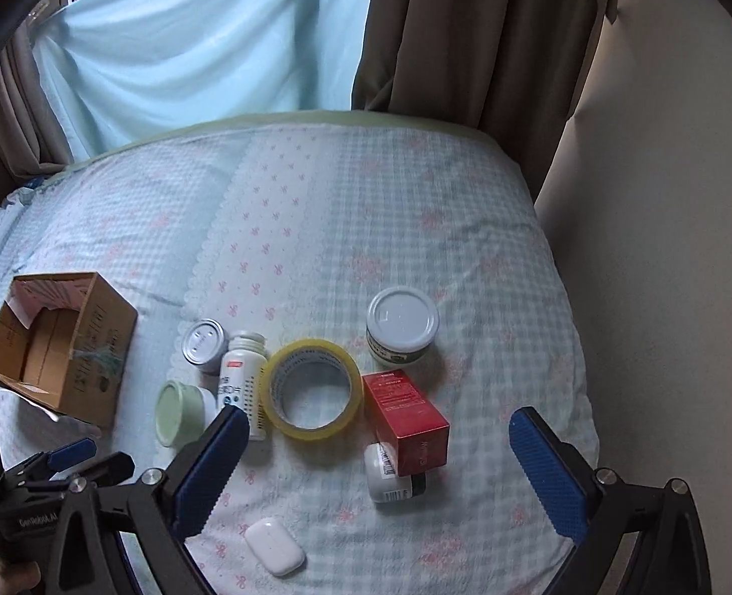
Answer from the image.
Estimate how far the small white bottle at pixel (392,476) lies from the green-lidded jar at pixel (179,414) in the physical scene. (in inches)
7.6
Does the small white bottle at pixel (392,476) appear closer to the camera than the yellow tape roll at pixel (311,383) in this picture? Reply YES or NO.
YES
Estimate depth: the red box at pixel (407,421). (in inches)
8.1
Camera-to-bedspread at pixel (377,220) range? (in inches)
16.0
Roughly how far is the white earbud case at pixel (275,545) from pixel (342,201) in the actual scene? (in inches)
16.6
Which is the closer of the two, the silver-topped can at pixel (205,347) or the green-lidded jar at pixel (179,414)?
green-lidded jar
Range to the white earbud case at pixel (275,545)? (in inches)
7.9
